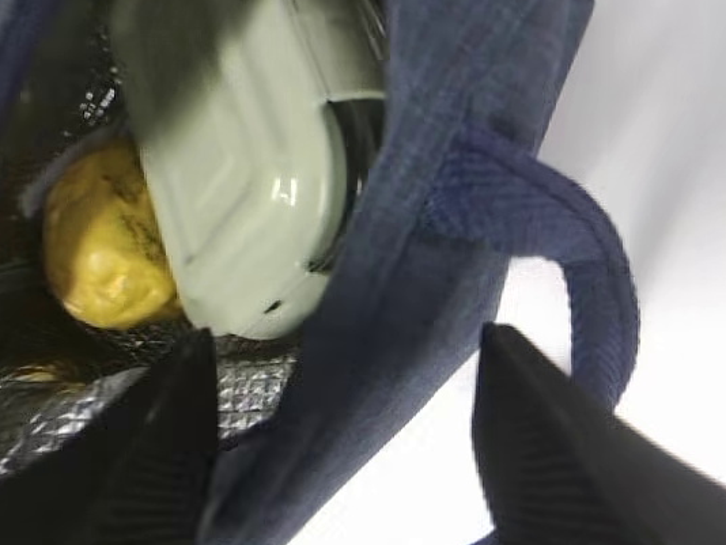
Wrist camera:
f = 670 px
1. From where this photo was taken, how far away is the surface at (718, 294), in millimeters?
244 millimeters.
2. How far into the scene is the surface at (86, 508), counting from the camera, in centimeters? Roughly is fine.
Its depth is about 7 centimeters.
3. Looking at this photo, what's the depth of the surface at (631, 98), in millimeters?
I'd estimate 247 millimeters.
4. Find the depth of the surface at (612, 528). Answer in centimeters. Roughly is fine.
I'd say 7 centimeters.
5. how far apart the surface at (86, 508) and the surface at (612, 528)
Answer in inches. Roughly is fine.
Best guess: 2 inches.
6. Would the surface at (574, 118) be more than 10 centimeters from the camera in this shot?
Yes.
